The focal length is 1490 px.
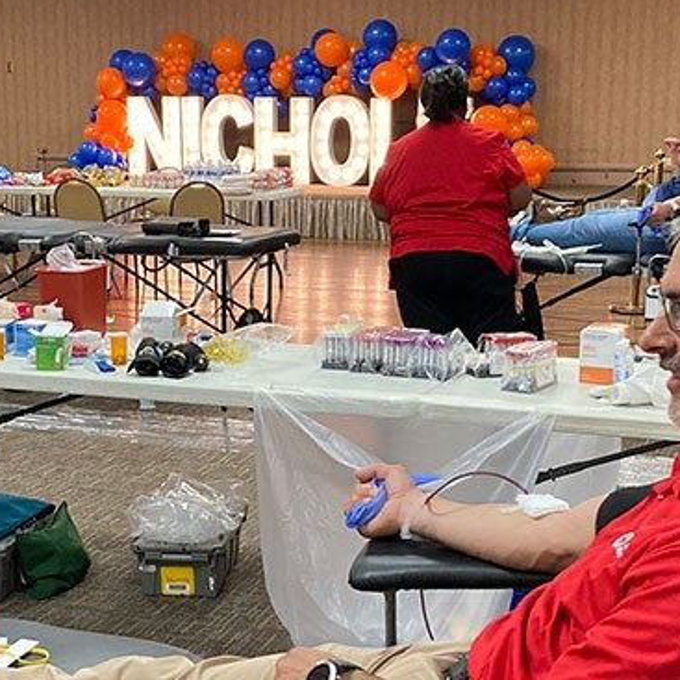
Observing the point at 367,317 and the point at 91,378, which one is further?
the point at 367,317

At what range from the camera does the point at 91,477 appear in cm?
487

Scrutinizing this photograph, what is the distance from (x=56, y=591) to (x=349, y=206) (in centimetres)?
920

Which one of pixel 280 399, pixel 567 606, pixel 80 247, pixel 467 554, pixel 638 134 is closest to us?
pixel 567 606

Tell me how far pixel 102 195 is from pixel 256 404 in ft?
21.3

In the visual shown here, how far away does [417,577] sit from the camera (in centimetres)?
204

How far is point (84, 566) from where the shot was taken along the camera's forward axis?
12.6 ft

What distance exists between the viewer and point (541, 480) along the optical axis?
3.18 meters

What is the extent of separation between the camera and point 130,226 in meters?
7.16

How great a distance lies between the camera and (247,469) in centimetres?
504

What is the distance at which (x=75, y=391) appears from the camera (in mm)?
3630

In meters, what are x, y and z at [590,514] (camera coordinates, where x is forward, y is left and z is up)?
(2.10, -0.35, -0.25)

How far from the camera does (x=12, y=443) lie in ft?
17.4

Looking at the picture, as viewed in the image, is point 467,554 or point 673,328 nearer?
point 673,328

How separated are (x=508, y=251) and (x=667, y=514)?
3.16 metres

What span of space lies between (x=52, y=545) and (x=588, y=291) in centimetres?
630

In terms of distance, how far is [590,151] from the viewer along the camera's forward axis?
1376cm

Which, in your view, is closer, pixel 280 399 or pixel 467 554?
pixel 467 554

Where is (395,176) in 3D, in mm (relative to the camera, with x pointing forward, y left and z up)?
(4620, -169, 499)

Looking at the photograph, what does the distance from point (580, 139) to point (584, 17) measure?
1072 mm

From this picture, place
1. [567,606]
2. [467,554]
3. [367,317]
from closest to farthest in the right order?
[567,606] < [467,554] < [367,317]

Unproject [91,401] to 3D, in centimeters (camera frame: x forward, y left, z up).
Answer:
(601, 101, -25)

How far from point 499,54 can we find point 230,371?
34.5ft
